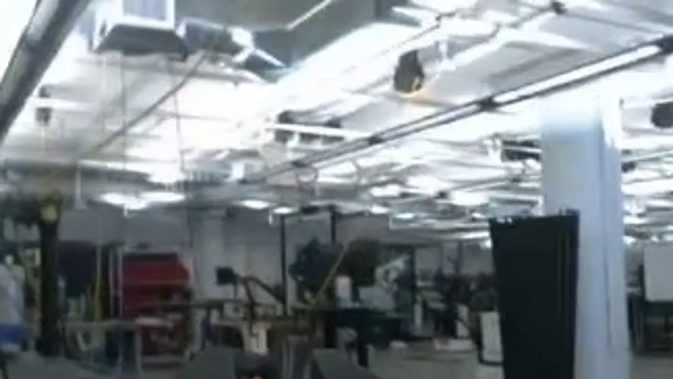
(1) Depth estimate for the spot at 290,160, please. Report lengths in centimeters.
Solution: Around 601.9 centimeters.
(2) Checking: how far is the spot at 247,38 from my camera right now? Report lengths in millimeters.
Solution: Looks like 5079 millimeters.
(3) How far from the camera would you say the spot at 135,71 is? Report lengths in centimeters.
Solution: Around 531.4 centimeters.
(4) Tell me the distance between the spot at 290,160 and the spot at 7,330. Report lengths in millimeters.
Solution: About 4539 millimeters.
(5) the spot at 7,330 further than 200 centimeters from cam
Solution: No.
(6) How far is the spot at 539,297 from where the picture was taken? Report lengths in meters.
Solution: It's 5.739 meters away.
